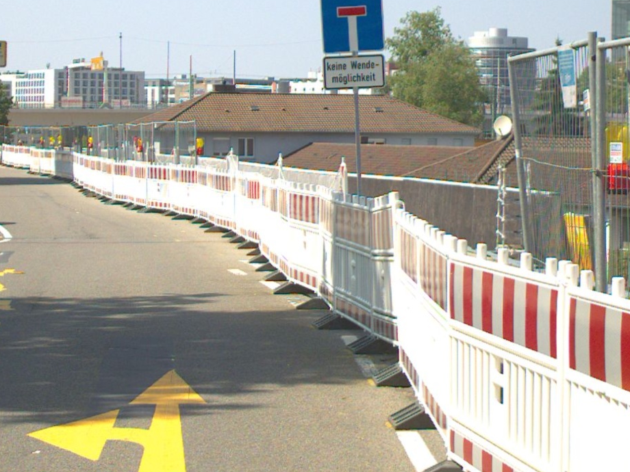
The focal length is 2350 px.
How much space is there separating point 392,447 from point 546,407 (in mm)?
3146

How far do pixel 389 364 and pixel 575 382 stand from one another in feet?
25.9

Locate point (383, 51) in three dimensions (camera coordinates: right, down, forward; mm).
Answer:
(661, -1755, 22455)

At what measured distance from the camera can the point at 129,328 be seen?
1925 centimetres

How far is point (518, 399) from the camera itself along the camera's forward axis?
9.62 metres

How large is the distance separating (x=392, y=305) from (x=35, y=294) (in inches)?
292

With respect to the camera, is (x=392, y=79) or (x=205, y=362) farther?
(x=392, y=79)

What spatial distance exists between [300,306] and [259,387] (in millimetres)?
7313

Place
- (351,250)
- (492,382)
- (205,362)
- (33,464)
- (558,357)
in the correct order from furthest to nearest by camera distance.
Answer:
1. (351,250)
2. (205,362)
3. (33,464)
4. (492,382)
5. (558,357)

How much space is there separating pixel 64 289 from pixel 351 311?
6231mm

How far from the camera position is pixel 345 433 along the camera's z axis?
41.6 feet

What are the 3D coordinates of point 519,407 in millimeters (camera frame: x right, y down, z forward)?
(831, 694, 9586)

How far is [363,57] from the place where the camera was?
22496 millimetres

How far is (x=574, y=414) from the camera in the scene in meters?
8.51

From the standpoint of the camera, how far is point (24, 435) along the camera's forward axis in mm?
12705

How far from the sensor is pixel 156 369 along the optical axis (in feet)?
53.5

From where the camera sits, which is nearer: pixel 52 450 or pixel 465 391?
pixel 465 391

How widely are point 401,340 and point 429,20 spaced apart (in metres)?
6.74

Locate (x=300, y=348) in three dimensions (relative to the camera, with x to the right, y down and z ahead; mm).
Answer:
(-112, 836, 17537)

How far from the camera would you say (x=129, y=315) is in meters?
20.8

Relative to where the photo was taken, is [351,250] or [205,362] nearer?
[205,362]

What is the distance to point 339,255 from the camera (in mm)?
21447

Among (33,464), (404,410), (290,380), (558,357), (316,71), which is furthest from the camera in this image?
(316,71)
